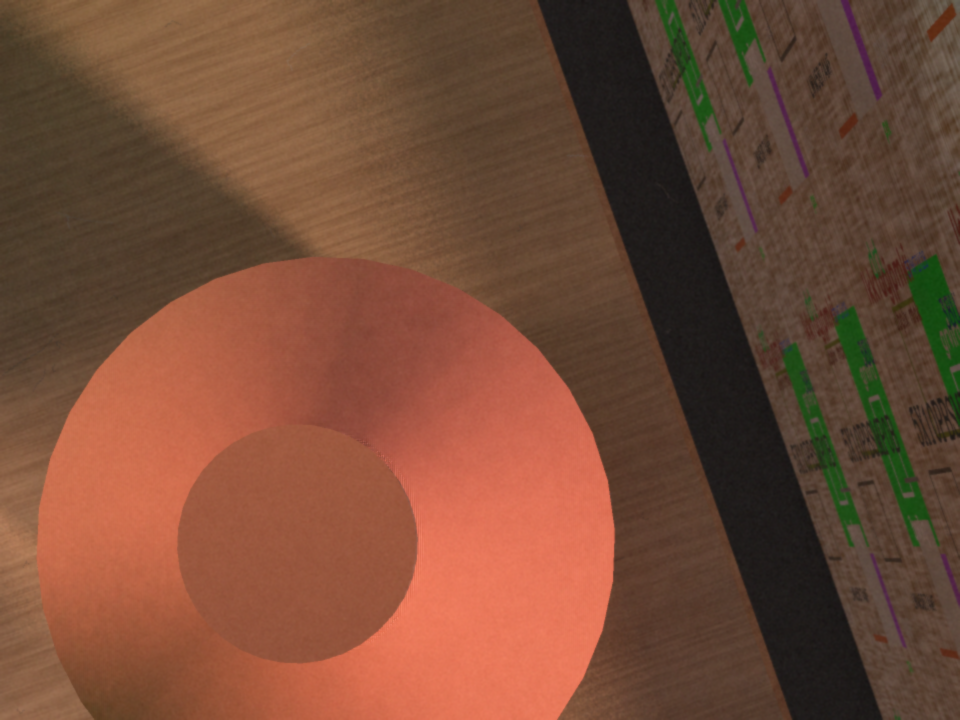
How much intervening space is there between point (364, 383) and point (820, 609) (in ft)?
3.229

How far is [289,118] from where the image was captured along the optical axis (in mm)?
687

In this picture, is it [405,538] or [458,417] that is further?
[458,417]

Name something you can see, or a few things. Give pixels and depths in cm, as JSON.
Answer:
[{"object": "bottle", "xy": [322, 512], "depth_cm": 37.1}]

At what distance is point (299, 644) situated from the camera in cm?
37.0

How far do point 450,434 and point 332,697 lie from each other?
0.040 m

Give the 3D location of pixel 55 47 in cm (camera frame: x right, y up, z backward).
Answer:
(-9.9, 7.3, -68.8)

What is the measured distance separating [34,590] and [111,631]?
0.259 meters

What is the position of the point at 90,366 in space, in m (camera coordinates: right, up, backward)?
(-0.090, -0.002, -0.683)

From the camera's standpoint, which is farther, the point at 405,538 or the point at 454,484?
the point at 454,484

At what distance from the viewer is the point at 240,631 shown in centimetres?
37.0

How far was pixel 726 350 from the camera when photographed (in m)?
1.381

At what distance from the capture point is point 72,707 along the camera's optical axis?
67.8cm

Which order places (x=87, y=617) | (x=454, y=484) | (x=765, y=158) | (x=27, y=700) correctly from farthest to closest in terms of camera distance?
1. (x=765, y=158)
2. (x=27, y=700)
3. (x=87, y=617)
4. (x=454, y=484)

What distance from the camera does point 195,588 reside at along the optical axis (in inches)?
14.57

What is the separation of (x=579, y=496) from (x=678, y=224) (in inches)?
37.47

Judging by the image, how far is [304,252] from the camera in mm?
685

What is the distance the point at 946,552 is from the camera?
102.4cm
